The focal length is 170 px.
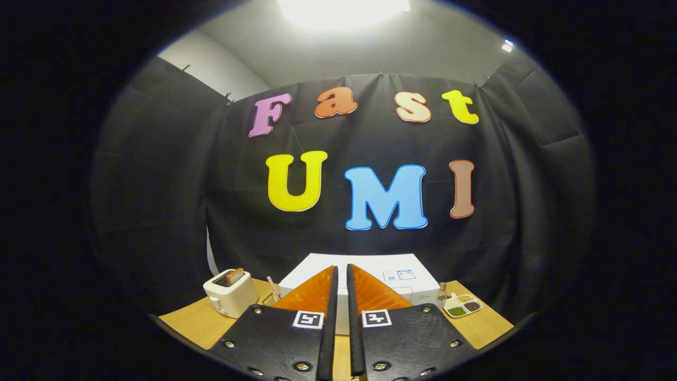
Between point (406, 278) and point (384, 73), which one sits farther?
point (384, 73)

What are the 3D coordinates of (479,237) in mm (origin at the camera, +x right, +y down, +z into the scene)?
(668, 228, 635)

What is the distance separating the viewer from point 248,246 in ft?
2.47

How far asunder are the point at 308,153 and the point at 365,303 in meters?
0.75

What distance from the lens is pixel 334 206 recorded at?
707 mm

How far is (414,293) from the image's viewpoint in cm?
31.2

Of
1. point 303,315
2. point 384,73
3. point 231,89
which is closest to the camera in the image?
point 303,315

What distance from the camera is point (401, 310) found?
65mm

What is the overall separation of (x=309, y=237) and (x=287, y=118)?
701mm

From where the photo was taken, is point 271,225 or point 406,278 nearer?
point 406,278

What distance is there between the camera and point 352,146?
722 mm

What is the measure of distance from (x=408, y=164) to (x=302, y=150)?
1.561 ft

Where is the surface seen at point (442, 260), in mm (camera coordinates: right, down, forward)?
(457, 335, 657)

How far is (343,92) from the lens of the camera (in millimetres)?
776

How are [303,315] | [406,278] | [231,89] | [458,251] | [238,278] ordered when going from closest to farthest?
[303,315], [406,278], [238,278], [458,251], [231,89]

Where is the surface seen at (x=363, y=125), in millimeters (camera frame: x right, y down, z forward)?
(90, -379, 727)

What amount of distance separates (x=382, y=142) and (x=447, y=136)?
1.072 feet

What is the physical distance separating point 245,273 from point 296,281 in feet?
0.98

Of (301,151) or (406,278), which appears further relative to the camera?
(301,151)

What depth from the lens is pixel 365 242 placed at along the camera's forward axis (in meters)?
0.68

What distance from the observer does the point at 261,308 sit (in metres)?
0.06

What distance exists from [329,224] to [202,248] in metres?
0.78

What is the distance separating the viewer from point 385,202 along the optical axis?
67.3 centimetres
